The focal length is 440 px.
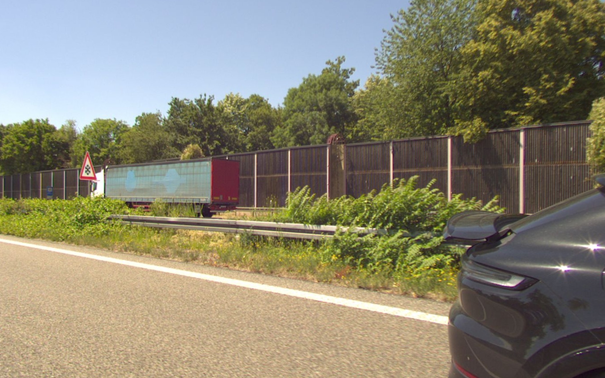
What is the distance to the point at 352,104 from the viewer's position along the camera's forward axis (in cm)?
5445

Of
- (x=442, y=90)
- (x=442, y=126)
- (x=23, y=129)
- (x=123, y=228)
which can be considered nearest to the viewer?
(x=123, y=228)

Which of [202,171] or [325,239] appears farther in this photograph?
[202,171]

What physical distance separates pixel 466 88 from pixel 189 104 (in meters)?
29.3

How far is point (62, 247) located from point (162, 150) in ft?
121

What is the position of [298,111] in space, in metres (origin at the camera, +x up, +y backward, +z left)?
(9.32, -55.20, 0.65)

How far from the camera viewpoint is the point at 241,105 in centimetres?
6920

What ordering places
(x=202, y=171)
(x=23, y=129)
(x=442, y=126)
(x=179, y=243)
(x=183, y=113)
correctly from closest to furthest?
1. (x=179, y=243)
2. (x=202, y=171)
3. (x=442, y=126)
4. (x=183, y=113)
5. (x=23, y=129)

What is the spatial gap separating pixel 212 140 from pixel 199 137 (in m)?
2.25

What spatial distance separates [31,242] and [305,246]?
9.31 m

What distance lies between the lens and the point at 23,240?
13.9m

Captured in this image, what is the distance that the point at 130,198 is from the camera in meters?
34.1

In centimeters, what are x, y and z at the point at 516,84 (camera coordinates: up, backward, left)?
(571, -2591, -1190)

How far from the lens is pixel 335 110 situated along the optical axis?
177 ft

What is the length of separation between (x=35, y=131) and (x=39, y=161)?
471cm

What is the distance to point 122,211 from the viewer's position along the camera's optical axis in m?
14.4

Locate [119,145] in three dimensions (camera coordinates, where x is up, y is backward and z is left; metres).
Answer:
(5.61, -57.54, 24.56)

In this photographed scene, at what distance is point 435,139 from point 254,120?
41.3m

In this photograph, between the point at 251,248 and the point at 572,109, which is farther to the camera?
the point at 572,109

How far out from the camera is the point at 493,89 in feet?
88.7

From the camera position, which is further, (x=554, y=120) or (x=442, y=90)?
(x=442, y=90)

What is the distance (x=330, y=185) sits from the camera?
32561 millimetres

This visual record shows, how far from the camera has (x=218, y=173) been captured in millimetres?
28383
